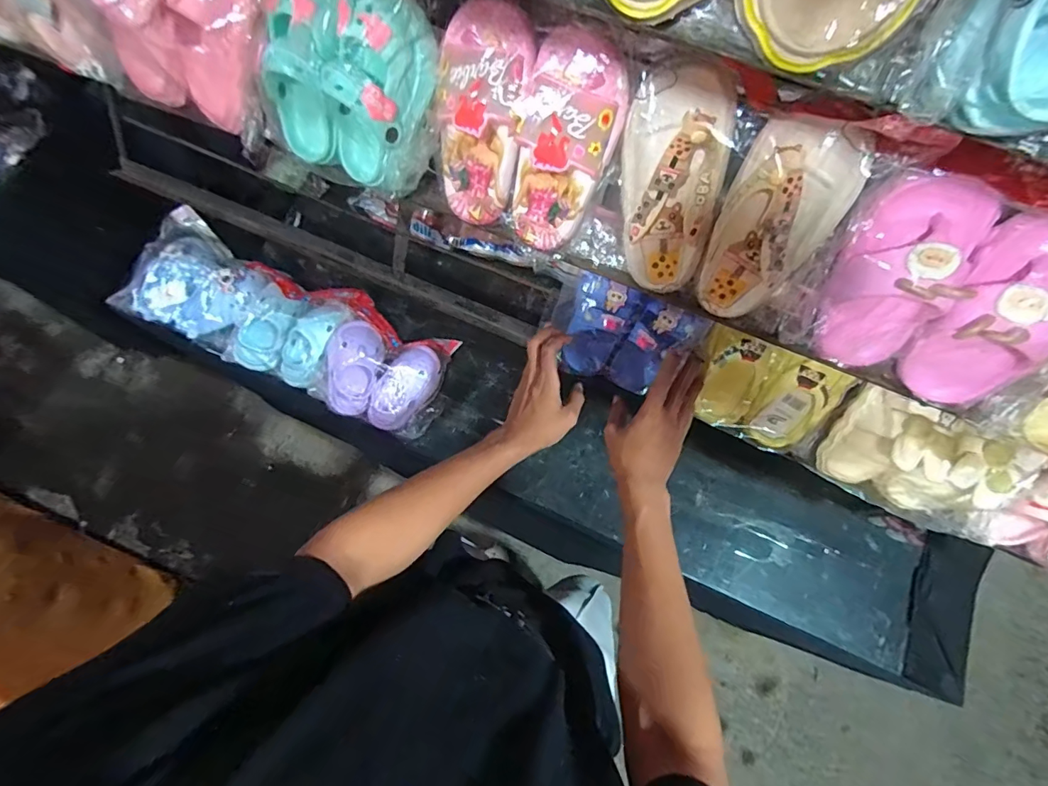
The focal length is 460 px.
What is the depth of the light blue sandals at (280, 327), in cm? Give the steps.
Opposite edges: (309, 292), (264, 373)
Physical size ≈ 16.6 cm
Apparent size = √((309 − 264)² + (373 − 292)²) = 93 px
Distance from the camera = focal length × physical size / apparent size = 460 × 16.6 / 93 = 82.1 cm
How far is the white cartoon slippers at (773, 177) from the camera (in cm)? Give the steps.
Opposite edges: (631, 106), (853, 203)
Physical size ≈ 21.2 cm
Apparent size = √((853 − 631)² + (203 − 106)²) = 242 px
Distance from the camera = focal length × physical size / apparent size = 460 × 21.2 / 242 = 40.3 cm
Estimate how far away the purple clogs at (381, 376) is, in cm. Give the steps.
Opposite edges: (325, 354), (435, 395)
Physical size ≈ 20.6 cm
Apparent size = √((435 − 325)² + (395 − 354)²) = 117 px
Distance from the camera = focal length × physical size / apparent size = 460 × 20.6 / 117 = 81.0 cm
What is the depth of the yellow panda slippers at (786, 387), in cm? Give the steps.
Opposite edges: (703, 347), (841, 403)
Physical size ≈ 19.9 cm
Apparent size = √((841 − 703)² + (403 − 347)²) = 149 px
Distance from the camera = focal length × physical size / apparent size = 460 × 19.9 / 149 = 61.4 cm
